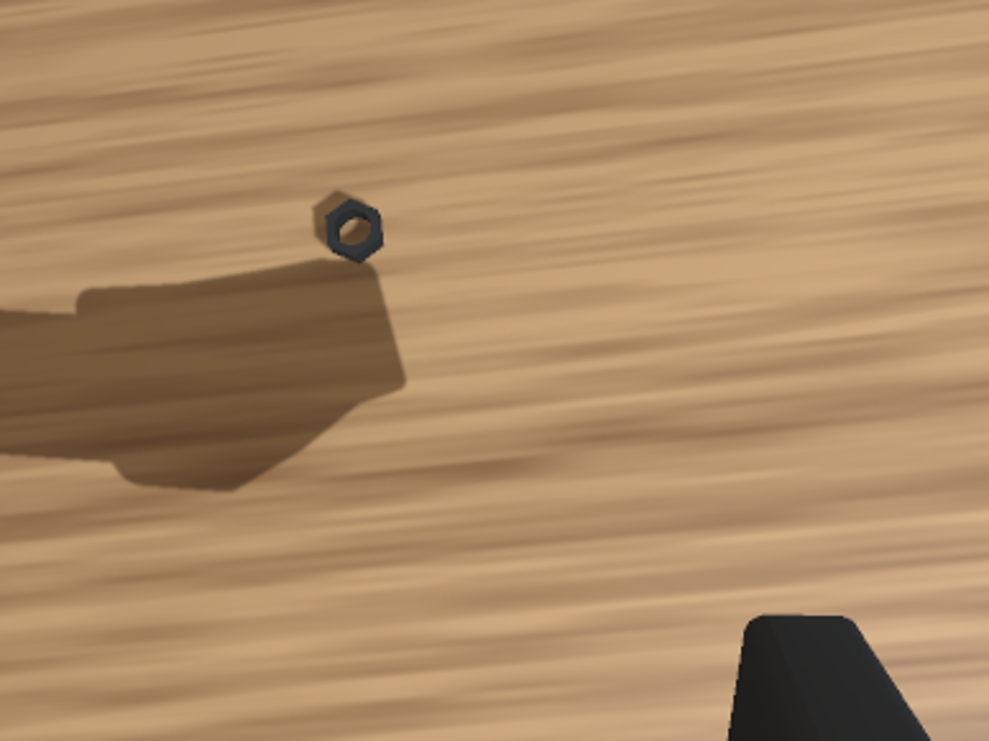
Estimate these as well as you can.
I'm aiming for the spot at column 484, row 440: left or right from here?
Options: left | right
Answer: right
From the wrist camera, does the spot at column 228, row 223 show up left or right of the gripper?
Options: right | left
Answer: left
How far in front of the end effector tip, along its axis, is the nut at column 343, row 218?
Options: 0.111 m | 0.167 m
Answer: 0.111 m
